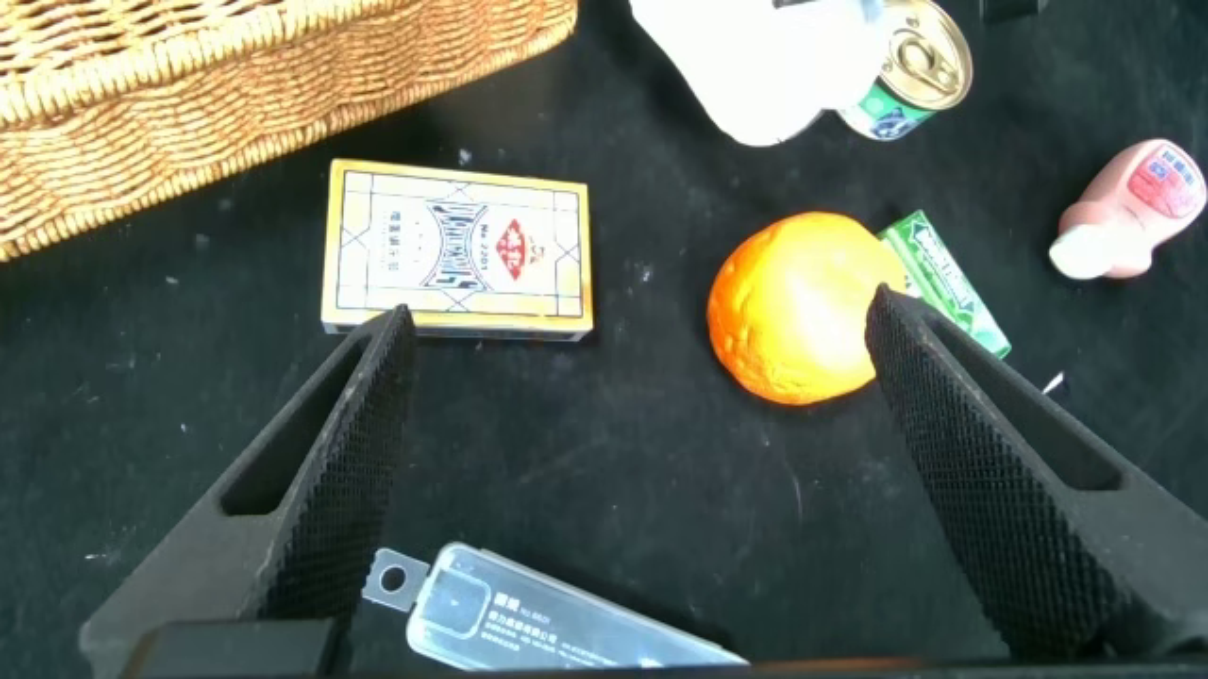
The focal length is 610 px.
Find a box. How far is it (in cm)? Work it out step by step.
Location: (455, 244)
Endpoints: (326, 244), (590, 257)
Size in the image = sqrt((590 - 326)^2 + (257 - 244)^2) = 264 px
Real size: about 9.5 cm
Depth = focal length * real size / size in the image = 610 * 9.5 / 264 = 22.0 cm
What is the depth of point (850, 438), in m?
0.269
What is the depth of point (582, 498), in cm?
23.1
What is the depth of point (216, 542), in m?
0.068
